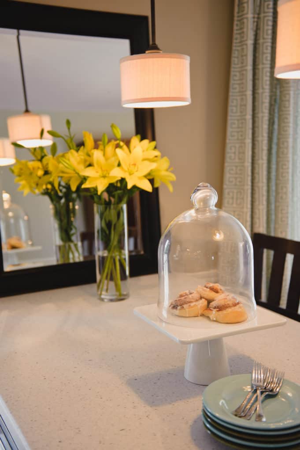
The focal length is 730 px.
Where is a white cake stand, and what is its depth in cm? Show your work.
Location: (207, 341)
Edges: (135, 314), (285, 322)
Size in the image = sqrt((285 - 135)^2 + (322 - 314)^2) = 150 px
Physical size: about 29.8 cm
Depth = focal length * physical size / size in the image = 730 * 29.8 / 150 = 145.0 cm
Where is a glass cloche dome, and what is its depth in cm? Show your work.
Location: (205, 266)
Edges: (204, 183), (206, 327)
Size in the image = sqrt((206 - 204)^2 + (327 - 183)^2) = 144 px
Physical size: about 30.7 cm
Depth = focal length * physical size / size in the image = 730 * 30.7 / 144 = 155.6 cm
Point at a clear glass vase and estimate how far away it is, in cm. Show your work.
Location: (111, 252)
Edges: (110, 204), (113, 300)
Size in the image = sqrt((113 - 110)^2 + (300 - 204)^2) = 96 px
Physical size: about 25.5 cm
Depth = focal length * physical size / size in the image = 730 * 25.5 / 96 = 193.9 cm
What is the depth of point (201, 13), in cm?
228.3
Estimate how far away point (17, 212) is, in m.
2.02
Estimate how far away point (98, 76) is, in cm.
211.1
